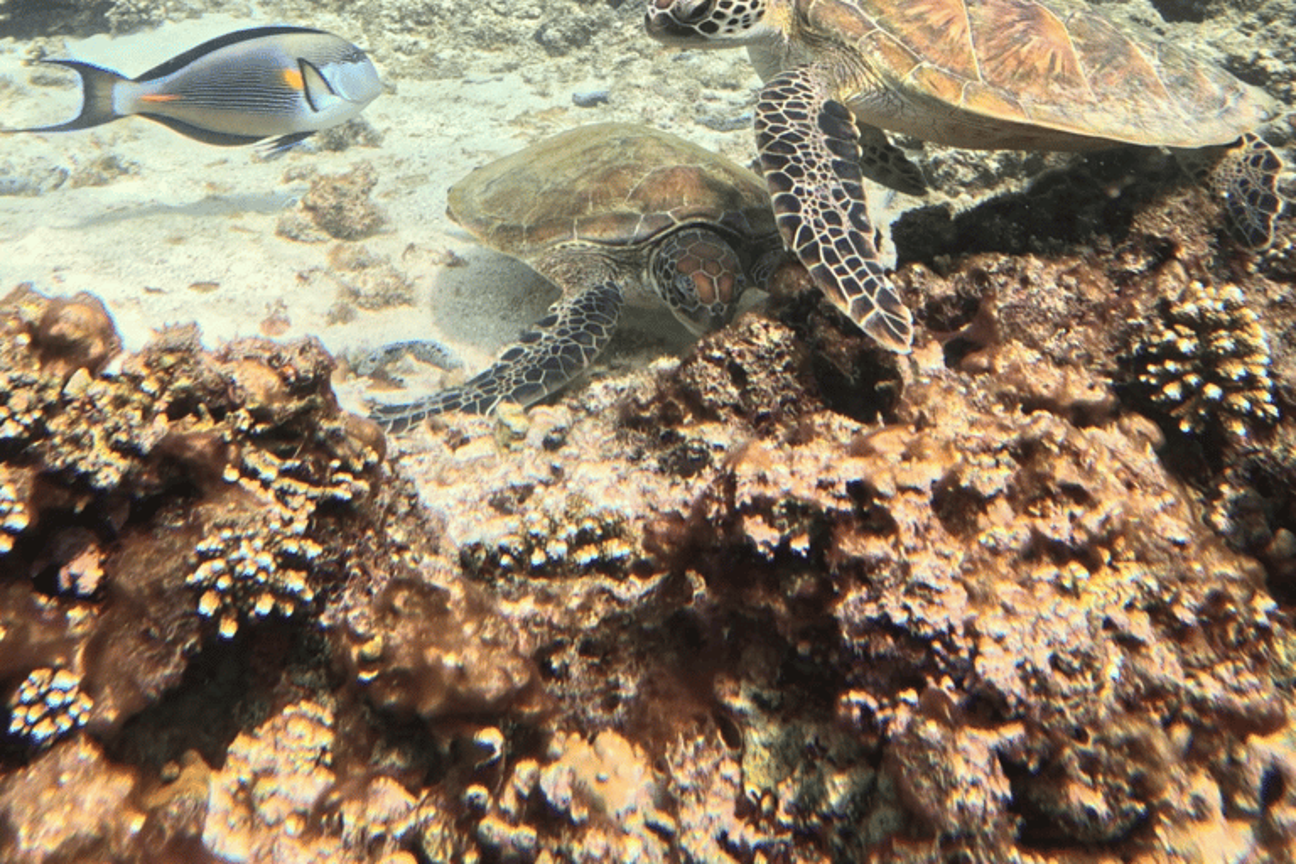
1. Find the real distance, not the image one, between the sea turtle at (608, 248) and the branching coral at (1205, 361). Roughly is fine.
86 cm
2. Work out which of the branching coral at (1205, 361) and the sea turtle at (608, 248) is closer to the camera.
the branching coral
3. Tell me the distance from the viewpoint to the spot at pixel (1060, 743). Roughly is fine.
52 cm
